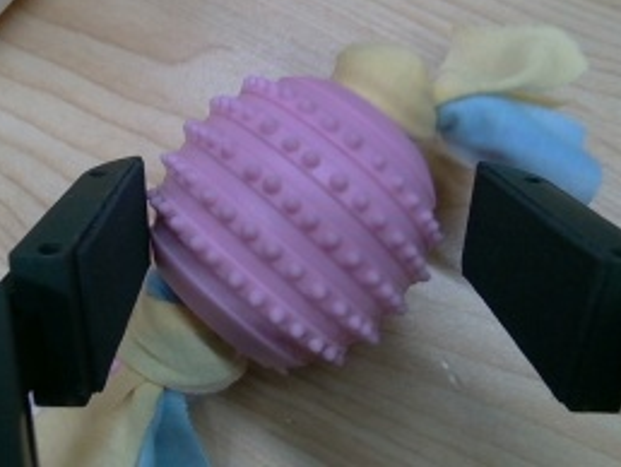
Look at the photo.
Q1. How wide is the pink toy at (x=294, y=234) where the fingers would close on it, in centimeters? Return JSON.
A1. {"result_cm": 4.7}

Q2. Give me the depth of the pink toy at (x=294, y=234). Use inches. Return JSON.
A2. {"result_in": 3.1}

